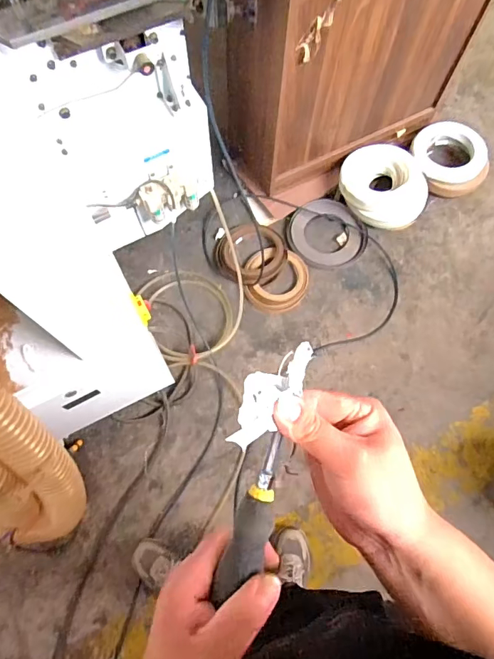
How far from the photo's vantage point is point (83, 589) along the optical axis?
4.385ft

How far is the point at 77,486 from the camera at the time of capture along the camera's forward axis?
1145mm

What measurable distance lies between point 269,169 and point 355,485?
1502 millimetres

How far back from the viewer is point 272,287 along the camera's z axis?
5.413ft

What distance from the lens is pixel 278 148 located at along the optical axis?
1.535 meters

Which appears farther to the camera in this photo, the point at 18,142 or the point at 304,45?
the point at 304,45

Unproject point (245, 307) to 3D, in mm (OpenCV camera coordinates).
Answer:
(-4, -80, 1623)

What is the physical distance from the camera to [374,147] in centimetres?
175.9

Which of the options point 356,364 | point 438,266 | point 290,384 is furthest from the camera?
point 438,266

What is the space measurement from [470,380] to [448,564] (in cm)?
138.6

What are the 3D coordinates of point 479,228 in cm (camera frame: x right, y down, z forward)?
(95.6, -41.4, 181.5)

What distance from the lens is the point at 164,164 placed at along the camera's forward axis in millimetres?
1355

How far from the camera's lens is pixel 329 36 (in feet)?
4.102

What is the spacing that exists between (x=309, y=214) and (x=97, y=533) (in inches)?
54.03

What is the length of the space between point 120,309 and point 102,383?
0.194 metres

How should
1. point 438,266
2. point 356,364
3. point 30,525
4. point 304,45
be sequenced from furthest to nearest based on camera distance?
point 438,266, point 356,364, point 304,45, point 30,525

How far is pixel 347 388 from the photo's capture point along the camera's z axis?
1.500m

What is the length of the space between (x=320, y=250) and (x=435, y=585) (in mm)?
1550

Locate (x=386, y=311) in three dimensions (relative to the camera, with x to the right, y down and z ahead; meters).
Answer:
(0.528, -0.069, 1.675)

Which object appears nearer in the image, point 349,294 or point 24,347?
point 24,347

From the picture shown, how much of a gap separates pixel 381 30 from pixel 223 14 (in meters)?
0.584

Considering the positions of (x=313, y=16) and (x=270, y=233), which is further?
(x=270, y=233)

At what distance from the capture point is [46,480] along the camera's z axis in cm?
99.2
